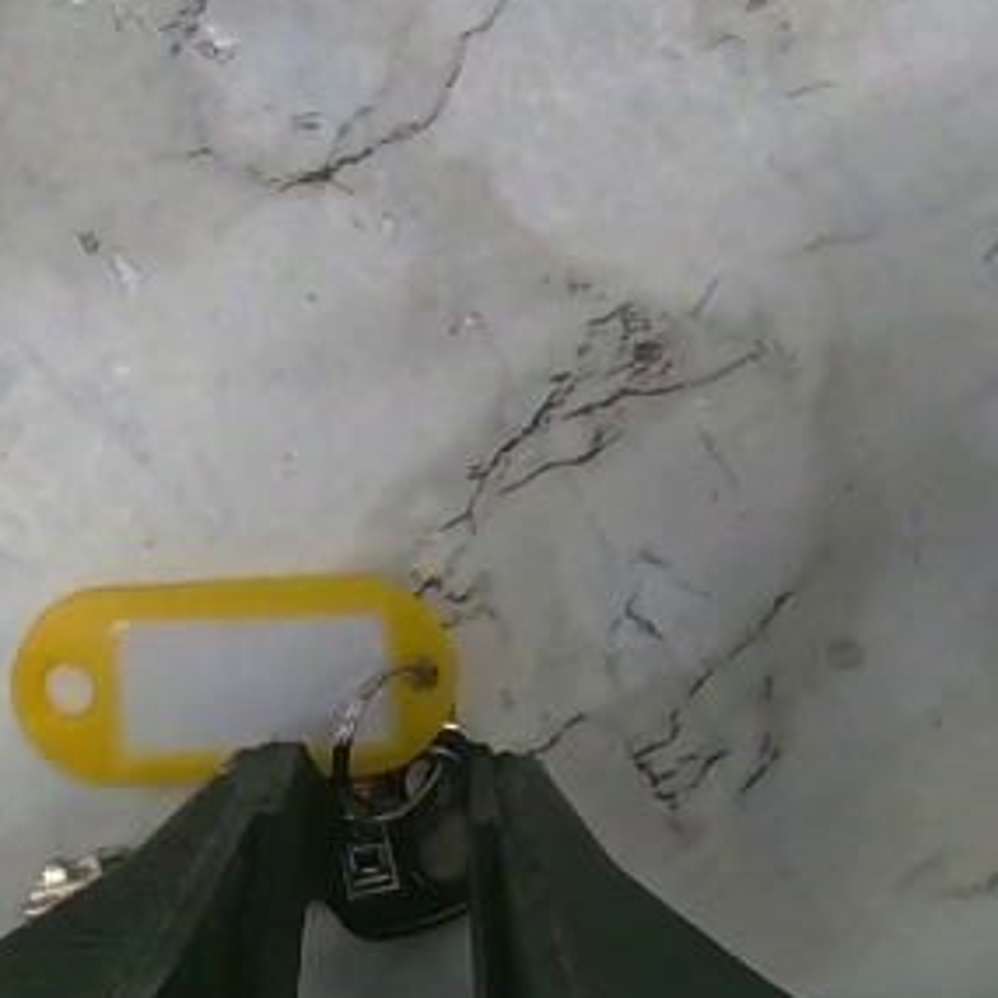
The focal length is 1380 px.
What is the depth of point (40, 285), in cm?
14.9
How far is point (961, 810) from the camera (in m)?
0.163
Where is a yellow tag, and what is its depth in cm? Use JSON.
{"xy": [138, 681], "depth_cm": 15.2}
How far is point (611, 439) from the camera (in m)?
0.155
